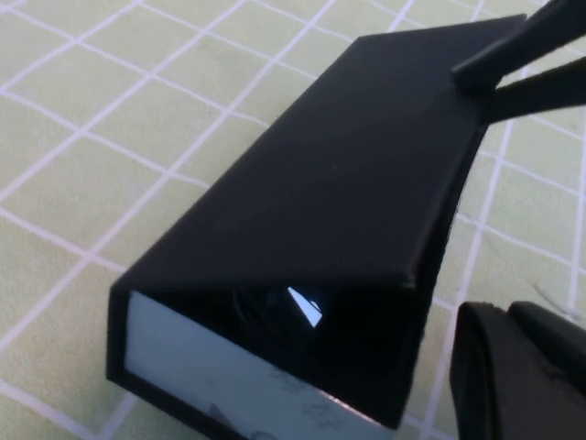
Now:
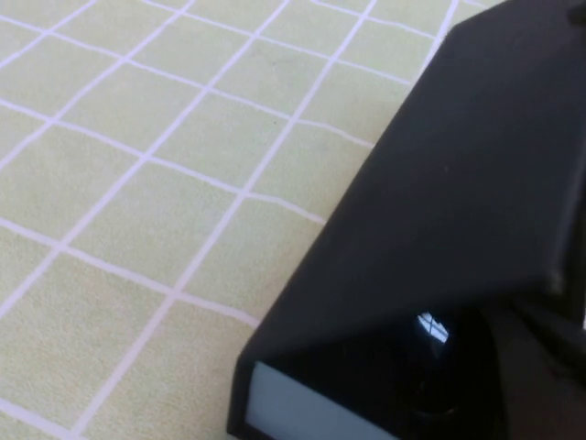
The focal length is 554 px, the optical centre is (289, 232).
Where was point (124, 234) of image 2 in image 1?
[50, 199]
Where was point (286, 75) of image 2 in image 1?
[227, 70]
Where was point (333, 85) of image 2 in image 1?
[270, 84]
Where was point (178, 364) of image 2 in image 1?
[82, 317]
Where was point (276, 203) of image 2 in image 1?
[198, 185]
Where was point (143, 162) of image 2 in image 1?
[78, 136]
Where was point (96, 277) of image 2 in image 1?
[18, 235]
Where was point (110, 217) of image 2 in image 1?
[39, 183]
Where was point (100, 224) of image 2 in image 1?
[29, 188]
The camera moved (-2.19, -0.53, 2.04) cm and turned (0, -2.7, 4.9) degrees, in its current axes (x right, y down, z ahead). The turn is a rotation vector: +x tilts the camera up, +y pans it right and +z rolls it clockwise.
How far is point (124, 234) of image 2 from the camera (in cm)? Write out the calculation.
In image 1: (50, 199)
Lens distortion: small
Corrected for the turn = (50, 199) rotated by (0, 2.7, -4.9) degrees = (78, 219)
Parallax in x = 78 - 124 = -46 px
Pixels from centre = 78 - 289 = -211 px
Depth = (focal length · move right - pixels from centre · move ahead) / parallax = (554 · (-2.19) - (-211) · 2.04) / (-46) = (-1213.26 - (-430.44)) / (-46) = -782.82 / (-46) = 17.0 cm
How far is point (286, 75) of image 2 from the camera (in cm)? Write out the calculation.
In image 1: (227, 70)
Lens distortion: small
Corrected for the turn = (227, 70) rotated by (0, 2.7, -4.9) degrees = (240, 76)
Parallax in x = 240 - 286 = -46 px
Pixels from centre = 240 - 289 = -49 px
Depth = (focal length · move right - pixels from centre · move ahead) / parallax = (554 · (-2.19) - (-49) · 2.04) / (-46) = (-1213.26 - (-99.96)) / (-46) = -1113.3 / (-46) = 24.2 cm
